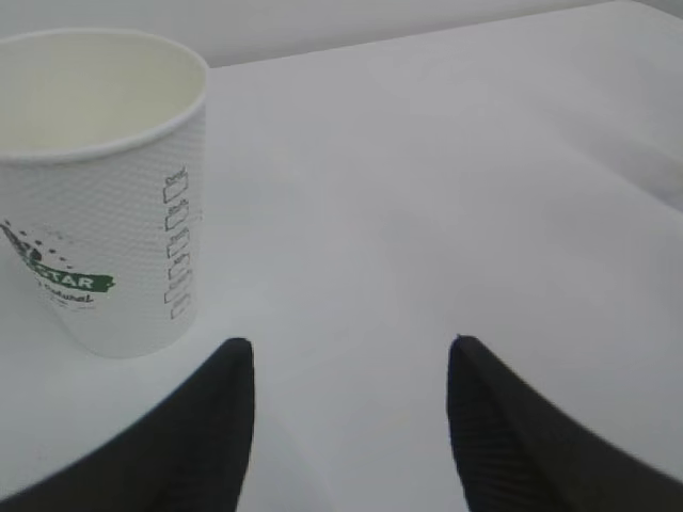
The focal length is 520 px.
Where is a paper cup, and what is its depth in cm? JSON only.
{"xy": [108, 191], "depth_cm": 15.9}
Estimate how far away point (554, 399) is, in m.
0.231
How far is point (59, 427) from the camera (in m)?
0.202
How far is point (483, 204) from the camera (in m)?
0.332
